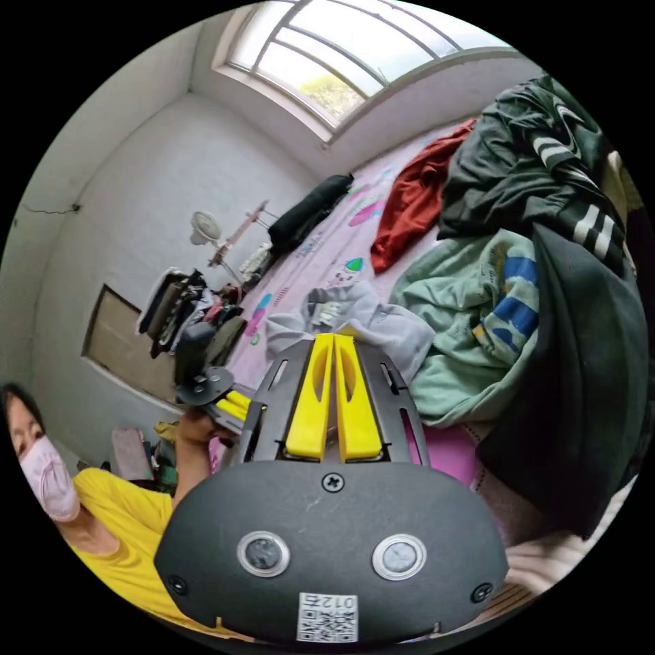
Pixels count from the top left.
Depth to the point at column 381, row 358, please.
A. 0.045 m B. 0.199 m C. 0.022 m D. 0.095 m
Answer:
D. 0.095 m
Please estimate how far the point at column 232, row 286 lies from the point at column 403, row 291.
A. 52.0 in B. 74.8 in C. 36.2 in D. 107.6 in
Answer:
A. 52.0 in
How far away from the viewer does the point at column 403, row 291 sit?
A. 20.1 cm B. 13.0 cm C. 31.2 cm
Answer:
A. 20.1 cm
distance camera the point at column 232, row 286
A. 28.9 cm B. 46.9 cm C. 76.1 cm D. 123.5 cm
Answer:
D. 123.5 cm
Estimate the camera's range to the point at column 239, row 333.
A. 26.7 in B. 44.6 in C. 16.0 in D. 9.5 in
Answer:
A. 26.7 in
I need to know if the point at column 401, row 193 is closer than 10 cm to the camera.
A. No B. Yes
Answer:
A. No
